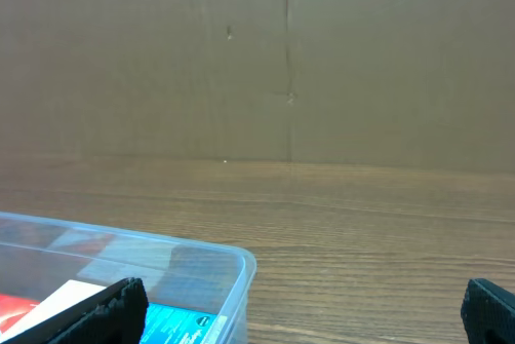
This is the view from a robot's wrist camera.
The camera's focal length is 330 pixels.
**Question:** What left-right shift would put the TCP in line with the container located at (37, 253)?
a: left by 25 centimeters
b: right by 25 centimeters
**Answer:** a

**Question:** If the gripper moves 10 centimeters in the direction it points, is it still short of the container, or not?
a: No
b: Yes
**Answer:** b

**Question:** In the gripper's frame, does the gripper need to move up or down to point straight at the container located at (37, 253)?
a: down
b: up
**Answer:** a

